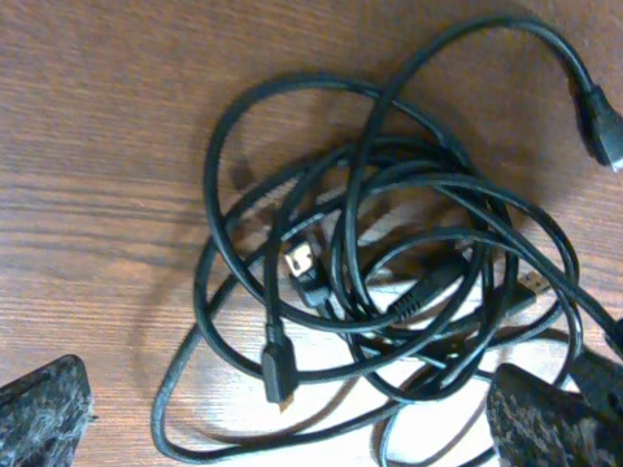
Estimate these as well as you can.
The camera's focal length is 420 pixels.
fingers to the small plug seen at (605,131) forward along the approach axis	12 cm.
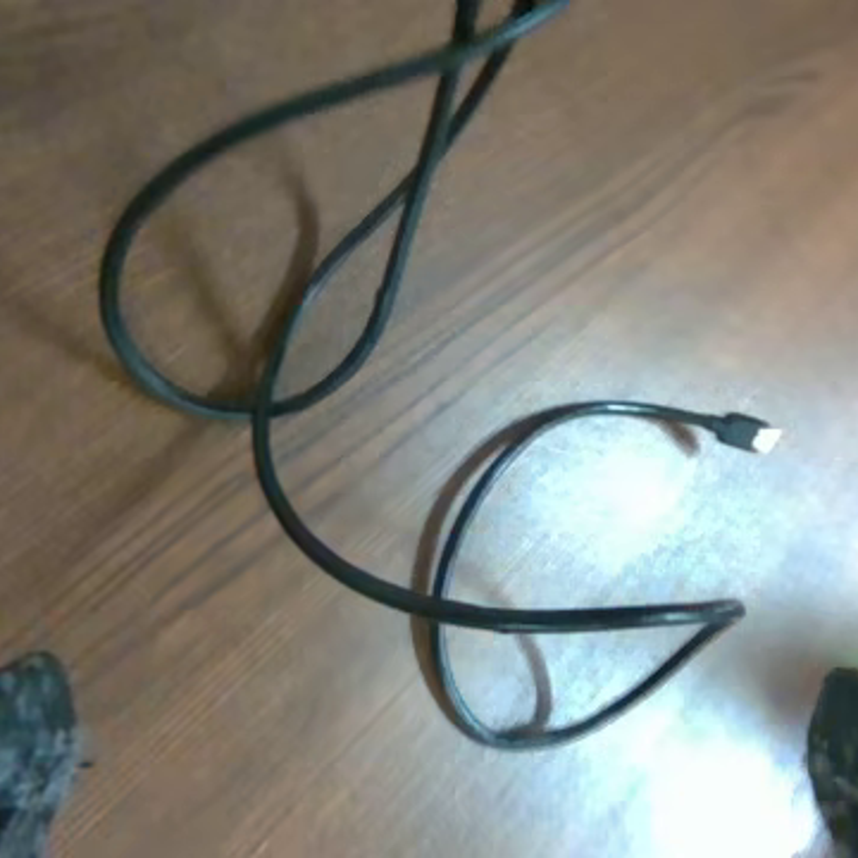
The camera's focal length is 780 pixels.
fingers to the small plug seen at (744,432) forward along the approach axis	26 cm.
